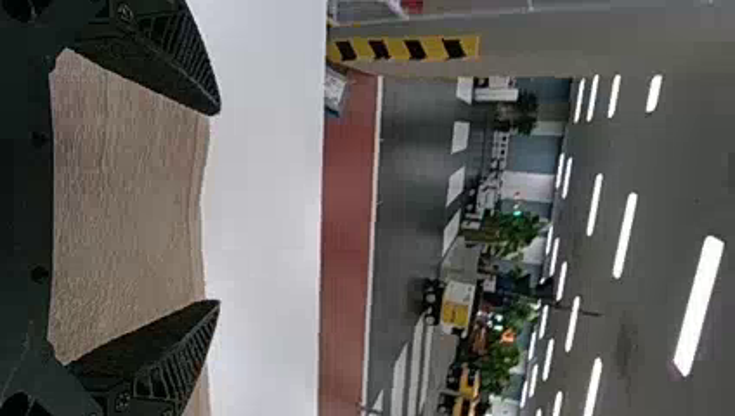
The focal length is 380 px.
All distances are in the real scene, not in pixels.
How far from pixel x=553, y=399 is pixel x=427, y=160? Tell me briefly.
Somewhere around 22.8 feet.
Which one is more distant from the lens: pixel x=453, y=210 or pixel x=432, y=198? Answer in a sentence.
Pixel x=453, y=210 is further.
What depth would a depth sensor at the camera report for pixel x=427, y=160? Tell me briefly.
15.7 feet, roughly.
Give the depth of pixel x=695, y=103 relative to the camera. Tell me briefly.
Maybe 12.7 feet.
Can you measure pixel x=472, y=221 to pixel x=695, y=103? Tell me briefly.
About 17.9 feet.
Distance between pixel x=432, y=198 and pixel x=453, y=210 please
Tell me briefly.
Somewhere around 7.1 feet.
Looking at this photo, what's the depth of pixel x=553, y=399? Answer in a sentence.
I'd estimate 27.3 feet.
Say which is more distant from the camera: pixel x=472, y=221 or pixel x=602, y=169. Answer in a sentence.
It's pixel x=472, y=221.
